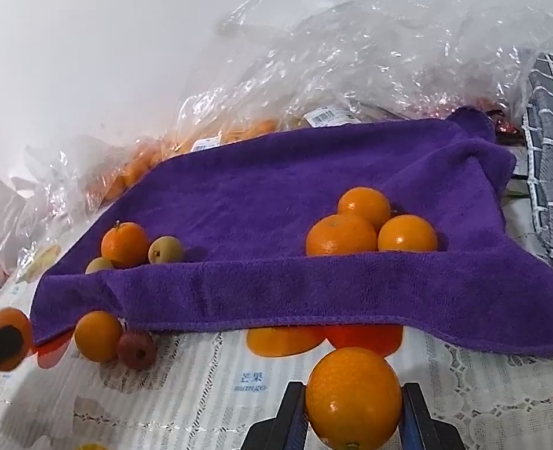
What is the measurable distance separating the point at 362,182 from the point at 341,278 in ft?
0.48

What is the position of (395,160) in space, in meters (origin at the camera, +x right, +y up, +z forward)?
(0.099, 0.058, 0.294)

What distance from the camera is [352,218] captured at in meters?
0.20

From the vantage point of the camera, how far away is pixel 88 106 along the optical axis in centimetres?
56.2

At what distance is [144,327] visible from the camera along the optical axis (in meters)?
0.20

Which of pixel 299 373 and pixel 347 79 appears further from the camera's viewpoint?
pixel 347 79

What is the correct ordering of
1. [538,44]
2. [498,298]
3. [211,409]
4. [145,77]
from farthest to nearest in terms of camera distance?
[145,77], [538,44], [211,409], [498,298]

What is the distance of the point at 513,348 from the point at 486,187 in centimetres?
10.2

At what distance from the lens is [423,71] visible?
0.34 metres

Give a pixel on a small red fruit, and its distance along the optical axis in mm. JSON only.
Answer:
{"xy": [136, 348], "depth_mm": 185}

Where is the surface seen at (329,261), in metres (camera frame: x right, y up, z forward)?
(0.024, -0.017, 0.163)

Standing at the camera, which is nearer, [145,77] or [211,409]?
[211,409]

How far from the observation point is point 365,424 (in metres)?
0.09

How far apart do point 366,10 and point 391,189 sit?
20.3 centimetres

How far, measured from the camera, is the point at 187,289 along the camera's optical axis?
19.2cm

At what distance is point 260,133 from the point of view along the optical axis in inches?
16.75

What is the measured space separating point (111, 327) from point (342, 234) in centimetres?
15.1

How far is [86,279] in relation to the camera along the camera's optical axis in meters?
0.23

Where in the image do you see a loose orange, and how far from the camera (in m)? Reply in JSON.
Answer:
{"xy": [98, 337], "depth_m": 0.195}
